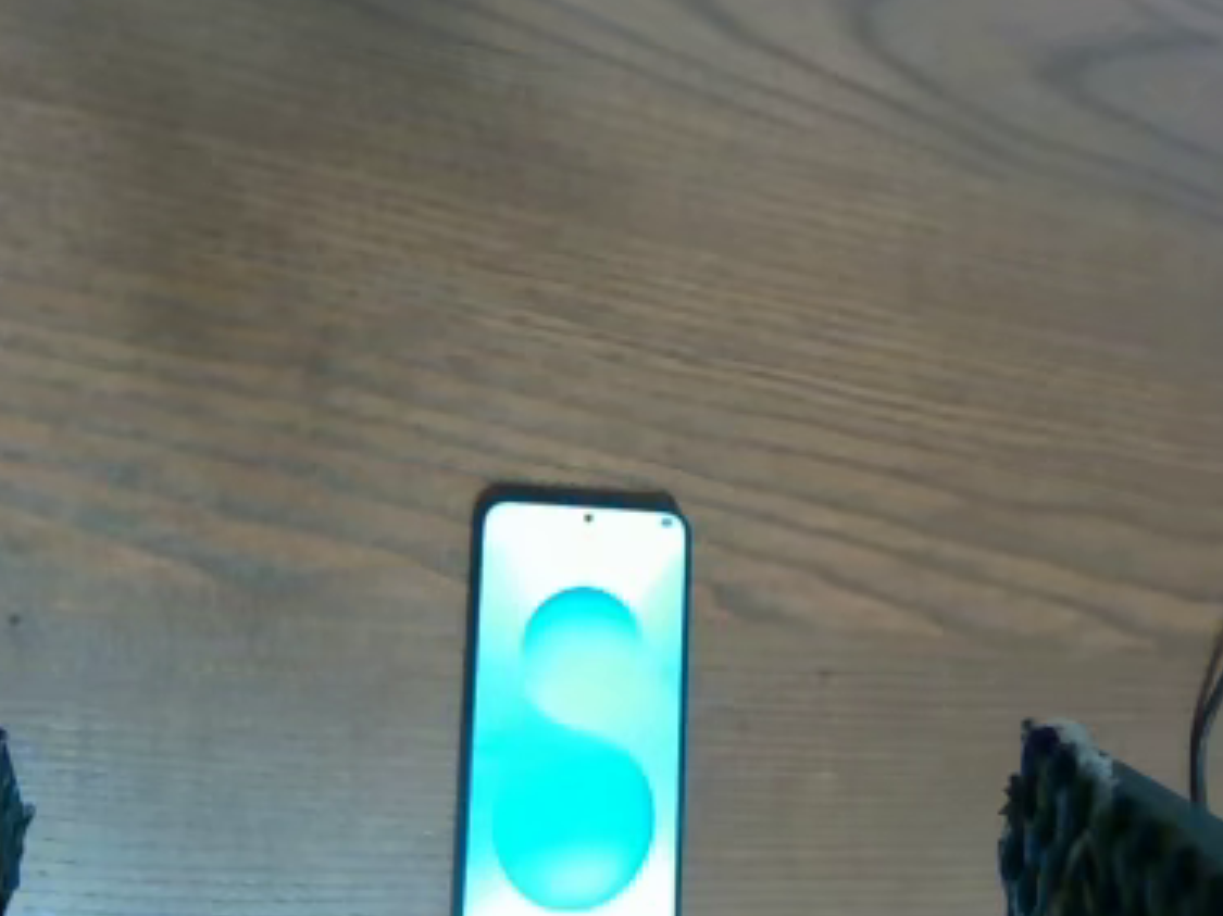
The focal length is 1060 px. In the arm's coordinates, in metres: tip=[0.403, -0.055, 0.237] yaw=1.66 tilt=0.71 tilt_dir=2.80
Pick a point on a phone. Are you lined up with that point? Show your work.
Phone: pixel (578, 585)
Going straight down, the gripper lands at: (255, 668)
Gap right in the image ≈ 0.101 m
Gap up in the image ≈ 0.026 m
Image right, in the arm's axes = (cos(yaw), sin(yaw)) = (cos(1.66), sin(1.66)) = (-0.089, 0.996)
Image up, in the arm's axes = (-sin(yaw), cos(yaw)) = (-0.996, -0.089)
Move = gap right · image right + gap up · image up = 0.101 · (-0.089, 0.996) + 0.026 · (-0.996, -0.089) = (-0.035, 0.098) m
Target = tip + move = (0.403, -0.055) + (-0.035, 0.098) = (0.368, 0.043) m
Length of the move = √((-0.035)² + 0.098²) = 0.104 m
Lined up (within 0.02 m)? 0.104 ≥ 0.02, so no
